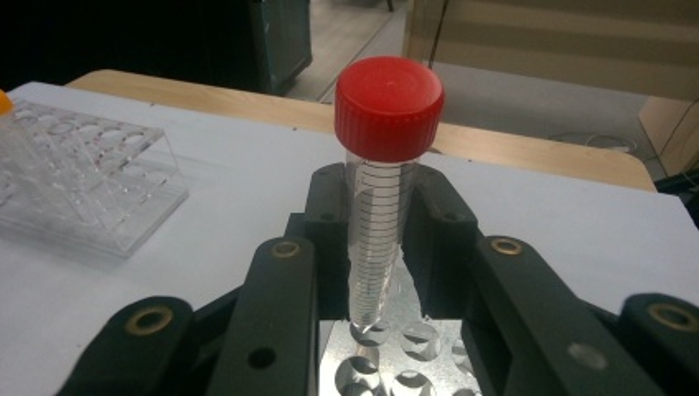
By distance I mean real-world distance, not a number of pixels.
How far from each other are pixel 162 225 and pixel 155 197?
0.104 feet

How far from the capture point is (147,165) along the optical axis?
31.4 cm

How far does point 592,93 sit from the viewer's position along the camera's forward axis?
2029 millimetres

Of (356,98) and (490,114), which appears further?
(490,114)

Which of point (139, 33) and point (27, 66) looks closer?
point (27, 66)

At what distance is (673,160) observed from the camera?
1.424 m

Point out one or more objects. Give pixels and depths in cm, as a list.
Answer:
- metal rack [388, 363]: 15.3 cm
- red-capped tube [383, 205]: 8.0 cm

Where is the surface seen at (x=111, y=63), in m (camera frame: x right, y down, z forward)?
(-0.780, -0.440, 1.167)

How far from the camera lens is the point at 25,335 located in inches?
9.26

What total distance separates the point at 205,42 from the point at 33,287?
51.21 inches

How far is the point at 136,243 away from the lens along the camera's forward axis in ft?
0.942

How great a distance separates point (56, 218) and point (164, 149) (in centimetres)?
11.9

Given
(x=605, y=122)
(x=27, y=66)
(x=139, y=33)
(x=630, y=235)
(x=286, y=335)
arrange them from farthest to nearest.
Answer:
(x=605, y=122)
(x=139, y=33)
(x=27, y=66)
(x=630, y=235)
(x=286, y=335)

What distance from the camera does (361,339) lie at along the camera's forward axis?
0.159 metres

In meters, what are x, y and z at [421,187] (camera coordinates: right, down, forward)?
(0.018, -0.003, 0.090)

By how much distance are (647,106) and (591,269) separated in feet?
6.737

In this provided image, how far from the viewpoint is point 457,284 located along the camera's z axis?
3.20 inches

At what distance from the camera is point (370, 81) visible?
0.063 meters
